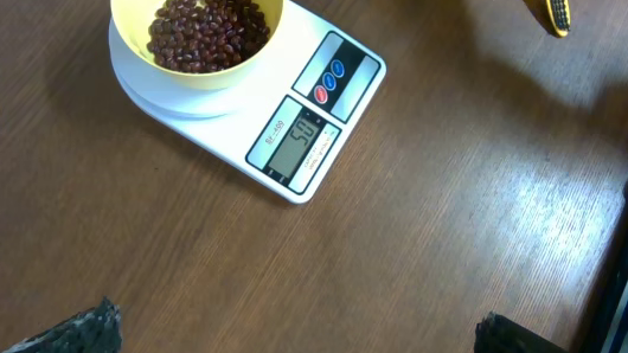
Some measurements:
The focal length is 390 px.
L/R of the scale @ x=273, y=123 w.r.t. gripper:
Left
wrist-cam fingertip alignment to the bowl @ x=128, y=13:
Left: 12.6 cm; up: 6.9 cm
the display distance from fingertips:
23.8 cm
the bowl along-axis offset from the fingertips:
23.3 cm
